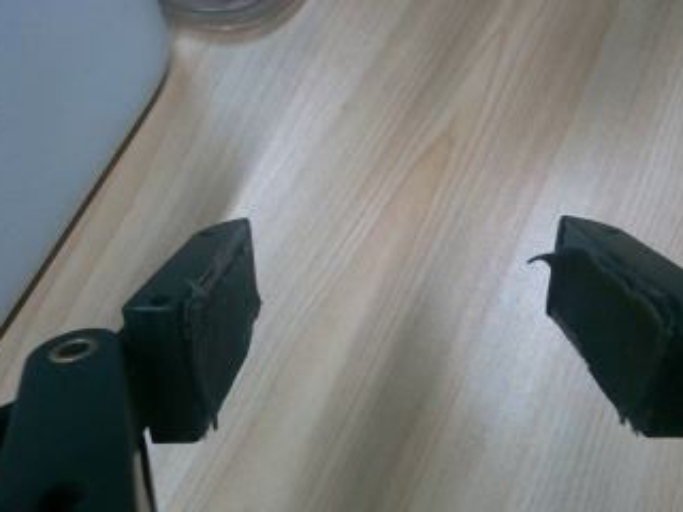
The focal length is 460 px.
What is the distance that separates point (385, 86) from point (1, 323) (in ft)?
0.493

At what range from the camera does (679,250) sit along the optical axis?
153 millimetres

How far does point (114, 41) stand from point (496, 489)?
175 mm

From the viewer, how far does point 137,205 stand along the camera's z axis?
16.5 centimetres

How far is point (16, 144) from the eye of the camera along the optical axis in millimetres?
123

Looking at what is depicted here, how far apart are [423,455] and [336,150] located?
0.106 m

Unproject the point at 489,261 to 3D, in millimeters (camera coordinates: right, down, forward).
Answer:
(50, 2, 154)

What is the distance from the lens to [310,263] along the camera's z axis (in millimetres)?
157

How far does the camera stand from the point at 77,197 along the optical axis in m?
0.156

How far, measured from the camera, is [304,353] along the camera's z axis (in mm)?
149

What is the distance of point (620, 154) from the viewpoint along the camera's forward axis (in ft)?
0.535

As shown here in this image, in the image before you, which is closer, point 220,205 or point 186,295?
point 186,295

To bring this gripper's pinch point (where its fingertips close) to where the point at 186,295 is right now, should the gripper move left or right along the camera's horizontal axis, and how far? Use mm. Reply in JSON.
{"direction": "left", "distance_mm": 42}

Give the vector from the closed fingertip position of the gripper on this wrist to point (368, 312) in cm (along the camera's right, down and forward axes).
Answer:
(-0.8, 1.1, 3.9)

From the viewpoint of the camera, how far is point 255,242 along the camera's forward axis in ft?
0.523

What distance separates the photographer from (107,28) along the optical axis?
136 mm

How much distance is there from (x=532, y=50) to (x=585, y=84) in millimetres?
25

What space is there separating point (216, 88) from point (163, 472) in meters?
0.132

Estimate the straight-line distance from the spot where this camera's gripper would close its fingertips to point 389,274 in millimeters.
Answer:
42

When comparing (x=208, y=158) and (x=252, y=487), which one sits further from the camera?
(x=208, y=158)

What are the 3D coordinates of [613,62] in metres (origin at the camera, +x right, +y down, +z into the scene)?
(0.107, -0.076, 0.174)

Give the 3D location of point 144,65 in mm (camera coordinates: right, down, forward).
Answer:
(-65, -64, 158)

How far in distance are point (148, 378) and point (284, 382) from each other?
0.073 meters

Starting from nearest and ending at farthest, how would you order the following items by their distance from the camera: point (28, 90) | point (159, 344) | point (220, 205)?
point (159, 344) → point (28, 90) → point (220, 205)

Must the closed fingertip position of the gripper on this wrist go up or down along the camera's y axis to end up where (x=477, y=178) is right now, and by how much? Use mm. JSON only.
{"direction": "up", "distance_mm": 35}

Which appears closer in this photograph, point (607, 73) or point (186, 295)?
point (186, 295)

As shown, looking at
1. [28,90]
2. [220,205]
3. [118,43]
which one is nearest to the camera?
[28,90]
